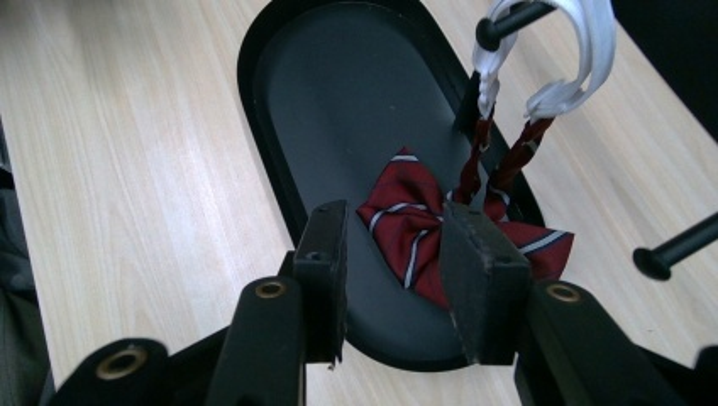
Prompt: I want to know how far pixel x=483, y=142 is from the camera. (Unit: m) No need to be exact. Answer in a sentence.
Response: The camera is separated from pixel x=483, y=142 by 0.17 m.

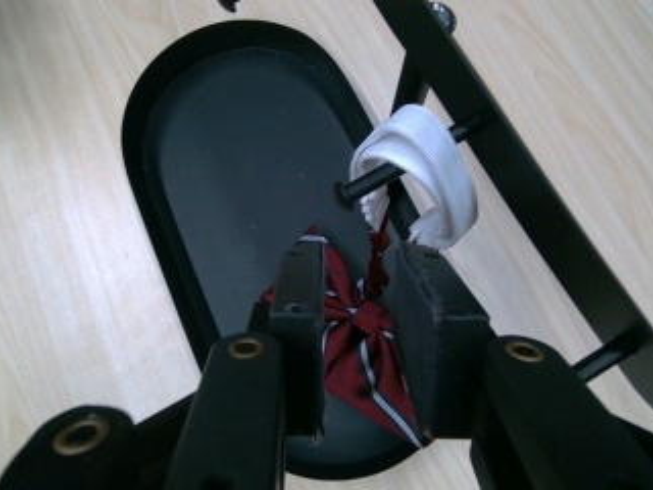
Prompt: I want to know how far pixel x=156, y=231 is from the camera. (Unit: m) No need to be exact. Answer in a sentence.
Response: The camera is separated from pixel x=156, y=231 by 0.29 m.

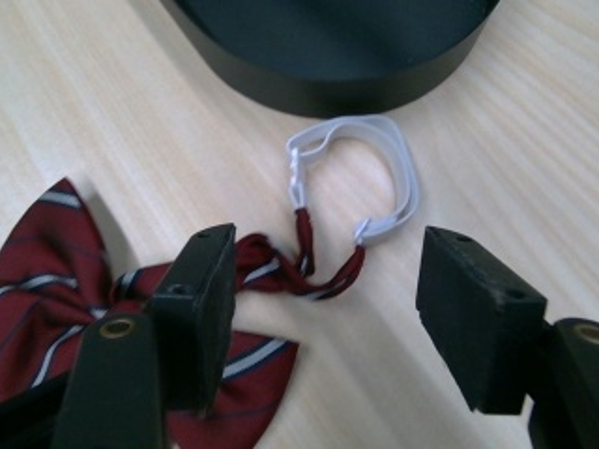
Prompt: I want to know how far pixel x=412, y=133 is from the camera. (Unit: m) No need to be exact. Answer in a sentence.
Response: The camera is separated from pixel x=412, y=133 by 0.18 m.

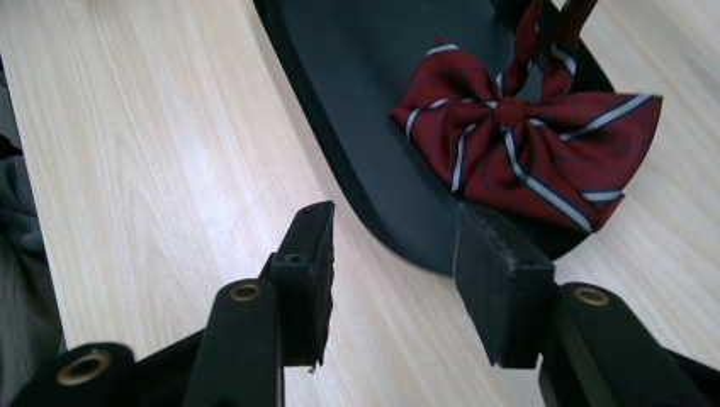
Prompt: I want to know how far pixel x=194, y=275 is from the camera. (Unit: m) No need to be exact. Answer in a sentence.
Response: The camera is separated from pixel x=194, y=275 by 0.23 m.

